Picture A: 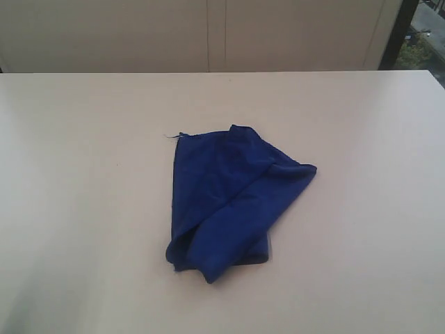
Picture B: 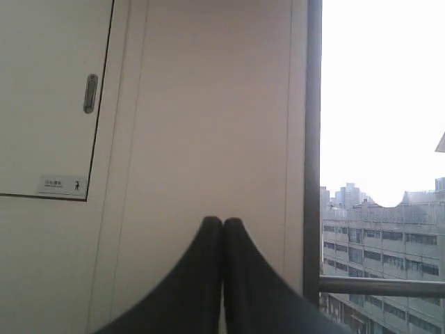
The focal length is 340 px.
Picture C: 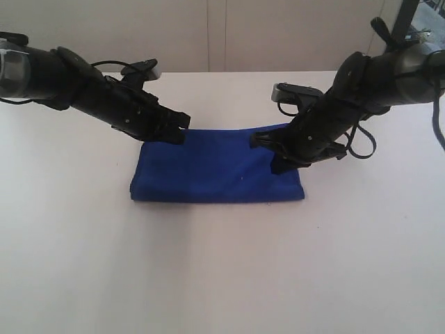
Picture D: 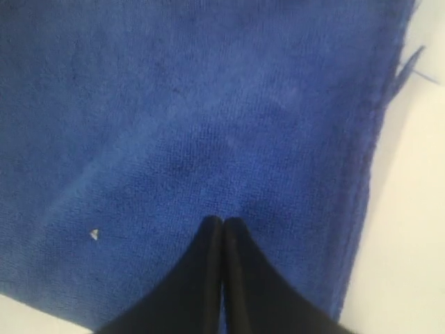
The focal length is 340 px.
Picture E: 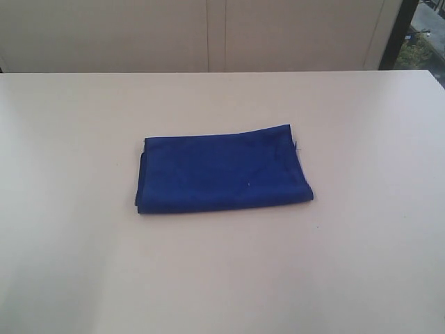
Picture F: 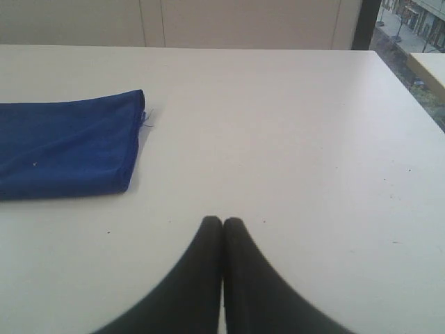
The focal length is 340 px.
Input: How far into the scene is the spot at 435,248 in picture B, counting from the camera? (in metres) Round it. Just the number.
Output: 1.24
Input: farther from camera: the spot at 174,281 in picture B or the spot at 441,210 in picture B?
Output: spot at 441,210 in picture B
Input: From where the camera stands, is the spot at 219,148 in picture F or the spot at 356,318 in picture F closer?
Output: spot at 356,318 in picture F
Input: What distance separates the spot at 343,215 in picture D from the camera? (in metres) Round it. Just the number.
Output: 0.12
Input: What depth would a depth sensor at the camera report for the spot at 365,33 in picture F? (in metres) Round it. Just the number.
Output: 0.92
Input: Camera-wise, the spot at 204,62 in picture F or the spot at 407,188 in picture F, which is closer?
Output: spot at 407,188 in picture F
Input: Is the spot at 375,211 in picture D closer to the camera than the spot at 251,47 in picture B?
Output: Yes.
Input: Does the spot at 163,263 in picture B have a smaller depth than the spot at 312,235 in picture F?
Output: No.
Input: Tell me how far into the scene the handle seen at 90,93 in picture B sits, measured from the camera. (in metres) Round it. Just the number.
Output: 1.11
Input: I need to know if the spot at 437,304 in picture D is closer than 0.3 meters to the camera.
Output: Yes.
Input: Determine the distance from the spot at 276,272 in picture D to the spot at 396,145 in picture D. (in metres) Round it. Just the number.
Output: 0.07
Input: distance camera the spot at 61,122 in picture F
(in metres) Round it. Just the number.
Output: 0.45
